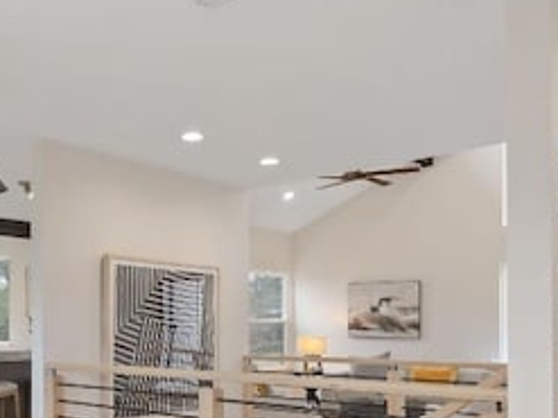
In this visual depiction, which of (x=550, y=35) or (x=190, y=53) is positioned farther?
(x=190, y=53)

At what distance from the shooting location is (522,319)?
2552 millimetres

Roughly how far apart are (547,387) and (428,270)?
7.27m

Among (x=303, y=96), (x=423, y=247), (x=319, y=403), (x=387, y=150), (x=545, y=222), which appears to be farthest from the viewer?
(x=423, y=247)

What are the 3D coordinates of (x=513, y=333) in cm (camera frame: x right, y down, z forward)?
(77, 44, 255)

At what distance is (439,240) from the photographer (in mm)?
9678

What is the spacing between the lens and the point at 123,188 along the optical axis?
4995 millimetres

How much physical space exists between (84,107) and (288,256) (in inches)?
270

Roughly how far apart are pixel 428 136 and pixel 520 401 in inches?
104

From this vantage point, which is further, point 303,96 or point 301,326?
point 301,326

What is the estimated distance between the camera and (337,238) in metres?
10.3

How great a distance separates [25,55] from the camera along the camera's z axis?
3053 millimetres

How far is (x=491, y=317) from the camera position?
9.11m

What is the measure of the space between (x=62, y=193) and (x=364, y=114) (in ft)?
6.34

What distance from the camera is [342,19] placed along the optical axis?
2985mm

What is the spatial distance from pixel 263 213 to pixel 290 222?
2.50 feet

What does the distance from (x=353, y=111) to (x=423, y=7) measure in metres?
1.36

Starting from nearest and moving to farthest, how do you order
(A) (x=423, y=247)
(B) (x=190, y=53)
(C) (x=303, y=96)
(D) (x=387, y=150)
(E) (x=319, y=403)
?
(B) (x=190, y=53) → (C) (x=303, y=96) → (D) (x=387, y=150) → (E) (x=319, y=403) → (A) (x=423, y=247)

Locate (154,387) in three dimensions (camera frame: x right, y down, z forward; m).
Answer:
(-0.93, 1.34, 5.05)

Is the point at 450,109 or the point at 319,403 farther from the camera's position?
the point at 319,403

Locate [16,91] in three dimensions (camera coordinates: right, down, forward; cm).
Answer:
(-134, -60, 348)

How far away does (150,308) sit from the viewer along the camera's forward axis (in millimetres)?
5033

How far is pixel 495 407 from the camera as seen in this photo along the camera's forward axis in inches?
109
